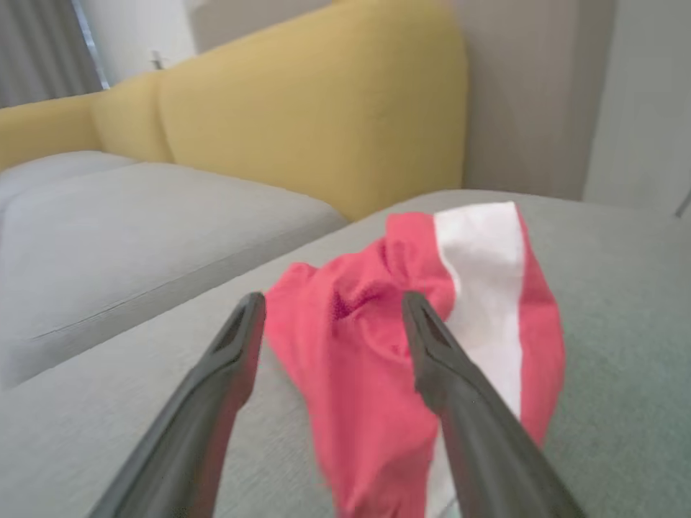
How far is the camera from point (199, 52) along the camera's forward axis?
1.56 meters

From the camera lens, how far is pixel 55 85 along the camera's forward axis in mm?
2621

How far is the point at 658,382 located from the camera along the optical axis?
20.1cm

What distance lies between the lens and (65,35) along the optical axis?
8.492 feet

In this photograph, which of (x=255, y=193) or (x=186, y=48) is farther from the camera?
(x=186, y=48)

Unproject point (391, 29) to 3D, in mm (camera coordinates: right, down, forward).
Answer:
(77, -381, 594)

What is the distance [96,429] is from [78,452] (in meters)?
0.01

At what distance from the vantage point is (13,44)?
239.0cm

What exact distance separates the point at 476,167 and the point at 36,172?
184.3 centimetres

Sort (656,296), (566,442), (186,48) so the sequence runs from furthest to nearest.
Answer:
(186,48) > (656,296) > (566,442)

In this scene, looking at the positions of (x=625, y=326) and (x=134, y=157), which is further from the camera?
(x=134, y=157)

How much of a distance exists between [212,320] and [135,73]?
2.58 m

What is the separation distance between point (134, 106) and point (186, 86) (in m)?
0.57

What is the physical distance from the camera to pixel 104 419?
0.670 feet

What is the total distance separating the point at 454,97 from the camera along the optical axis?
0.72 meters

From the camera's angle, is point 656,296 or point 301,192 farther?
point 301,192

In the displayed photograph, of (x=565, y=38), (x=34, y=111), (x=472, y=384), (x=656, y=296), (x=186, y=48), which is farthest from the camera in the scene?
(x=34, y=111)

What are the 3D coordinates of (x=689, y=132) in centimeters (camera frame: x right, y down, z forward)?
(71.0, -26.3, 72.6)

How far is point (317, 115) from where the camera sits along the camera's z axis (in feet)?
2.29

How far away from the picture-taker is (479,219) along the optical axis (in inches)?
6.21

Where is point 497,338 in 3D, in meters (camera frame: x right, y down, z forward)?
(0.061, 0.032, 0.142)

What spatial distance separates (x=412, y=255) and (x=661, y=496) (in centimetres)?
15.4

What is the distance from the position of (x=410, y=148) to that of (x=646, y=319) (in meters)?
0.50
